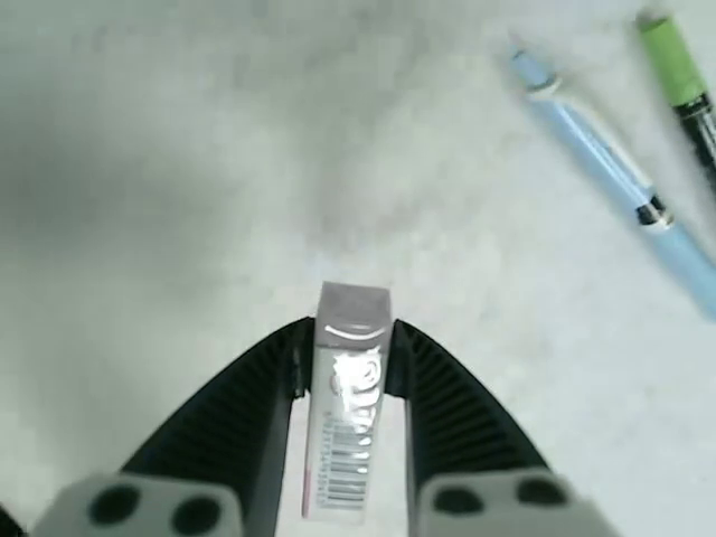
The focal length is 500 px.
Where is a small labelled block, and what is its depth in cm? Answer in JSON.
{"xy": [346, 415], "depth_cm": 13.0}
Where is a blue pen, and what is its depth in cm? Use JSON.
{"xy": [605, 167], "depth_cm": 16.5}
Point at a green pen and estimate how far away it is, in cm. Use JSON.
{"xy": [676, 62], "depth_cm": 15.0}
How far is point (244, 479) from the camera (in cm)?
8.3
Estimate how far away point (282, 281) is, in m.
0.19
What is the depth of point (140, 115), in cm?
16.3
